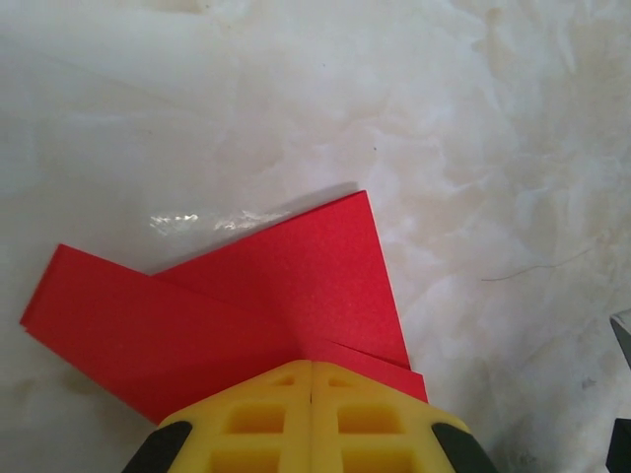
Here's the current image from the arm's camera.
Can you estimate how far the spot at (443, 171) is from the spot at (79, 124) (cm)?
about 9.7 cm
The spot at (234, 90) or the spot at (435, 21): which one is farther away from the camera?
the spot at (435, 21)
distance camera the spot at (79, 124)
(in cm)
about 6.9 cm
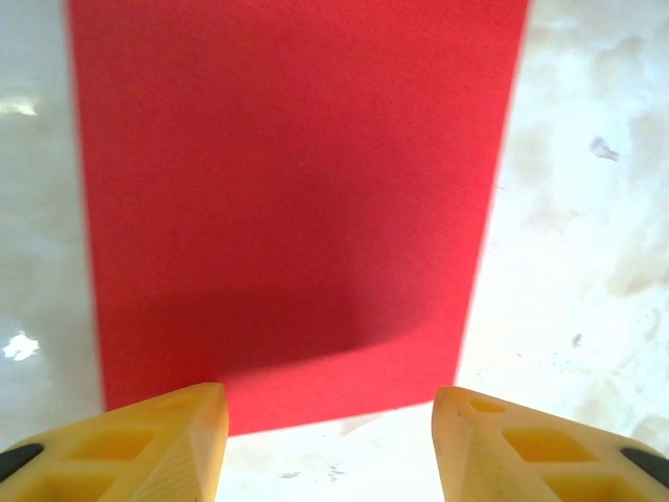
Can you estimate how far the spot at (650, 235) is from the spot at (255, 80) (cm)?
about 15.2 cm
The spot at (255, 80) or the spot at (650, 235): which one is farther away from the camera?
the spot at (650, 235)
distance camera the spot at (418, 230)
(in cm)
about 10.7 cm
